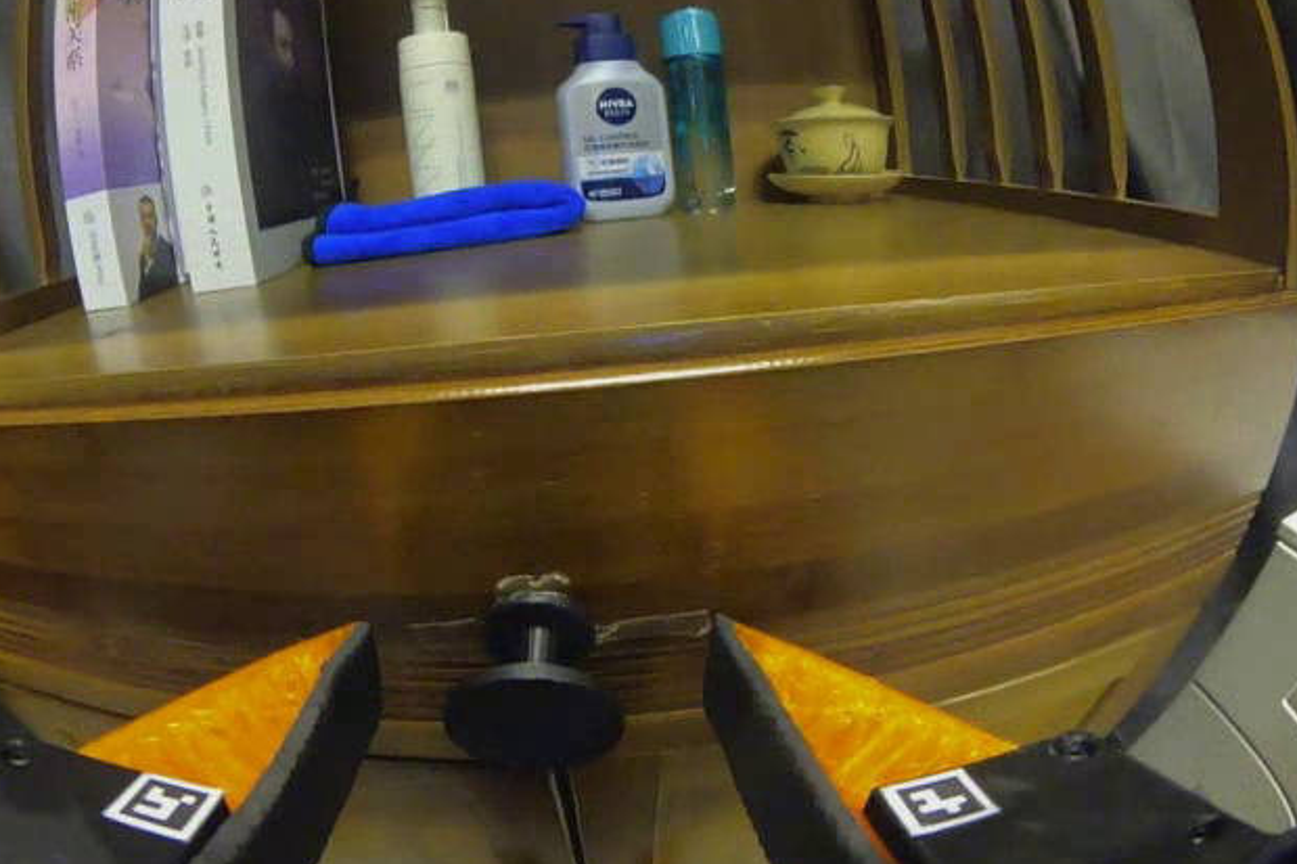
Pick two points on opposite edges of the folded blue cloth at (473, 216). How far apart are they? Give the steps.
Actual size ≈ 13.3 cm
Opposite edges: (316, 238), (581, 202)
Size in the image = √((581 − 316)² + (238 − 202)²) = 267 px
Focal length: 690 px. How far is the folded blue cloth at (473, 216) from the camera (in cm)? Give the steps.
Distance from the camera = focal length × actual size ÷ size in the image = 690 × 13.3 ÷ 267 = 34.4 cm
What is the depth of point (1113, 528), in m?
0.156
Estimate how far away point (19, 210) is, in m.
0.275
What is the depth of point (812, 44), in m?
0.435
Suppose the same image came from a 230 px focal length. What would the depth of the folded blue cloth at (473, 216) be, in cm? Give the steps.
Distance from the camera = focal length × actual size ÷ size in the image = 230 × 13.3 ÷ 267 = 11.5 cm
